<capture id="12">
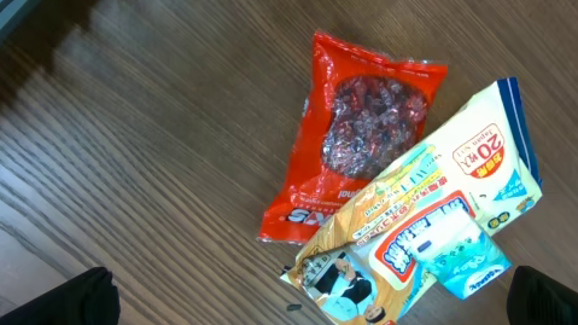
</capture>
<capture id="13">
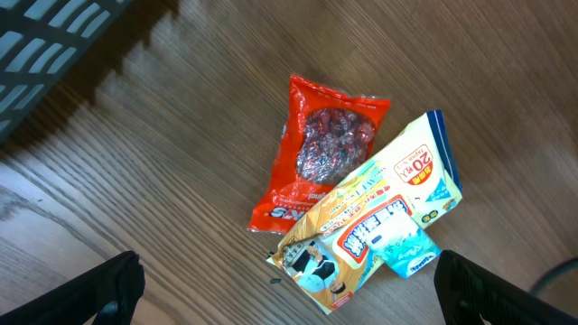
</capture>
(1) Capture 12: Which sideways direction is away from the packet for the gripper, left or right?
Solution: left
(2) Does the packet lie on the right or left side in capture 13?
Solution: right
